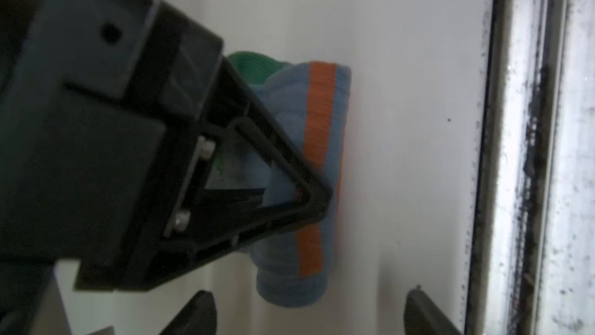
Poking the metal rail near (580, 158) so it moves away from the image's vertical centre line: right or left side? Answer: left
Were this image turned on its side counterclockwise, would the metal rail near (580, 158) be shown above or below the grey-blue sock near (318, 158)? Answer: above
